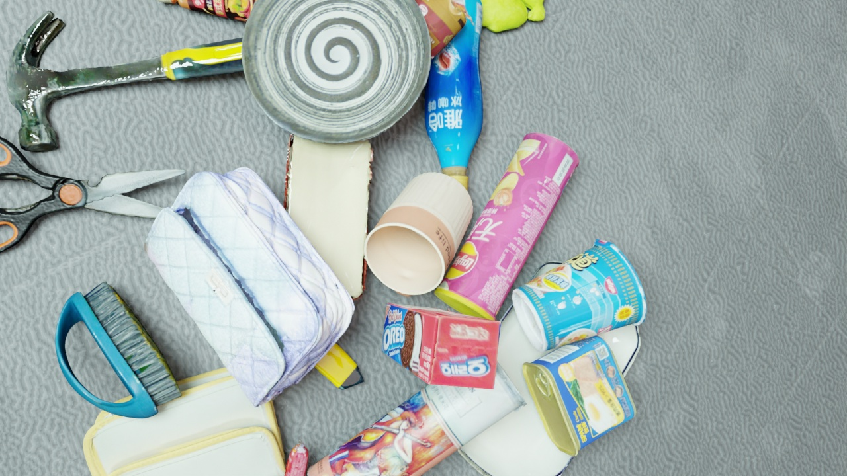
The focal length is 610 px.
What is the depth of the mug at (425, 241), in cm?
62.2
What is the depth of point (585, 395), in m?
0.613
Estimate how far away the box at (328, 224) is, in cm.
61.2
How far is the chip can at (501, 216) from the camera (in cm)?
66.7
